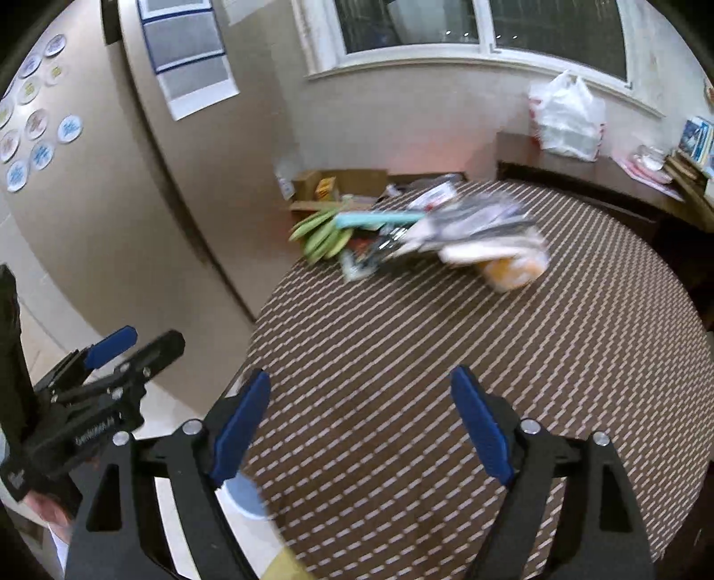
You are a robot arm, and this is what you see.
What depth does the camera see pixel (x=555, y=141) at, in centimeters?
62.1 centimeters
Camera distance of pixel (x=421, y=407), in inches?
7.5 inches
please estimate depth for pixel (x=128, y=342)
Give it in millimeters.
175 millimeters
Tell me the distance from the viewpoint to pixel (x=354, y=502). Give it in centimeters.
15.0 centimeters
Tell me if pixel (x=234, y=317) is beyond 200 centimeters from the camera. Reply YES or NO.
NO
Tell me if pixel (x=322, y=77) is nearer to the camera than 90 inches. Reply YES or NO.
YES
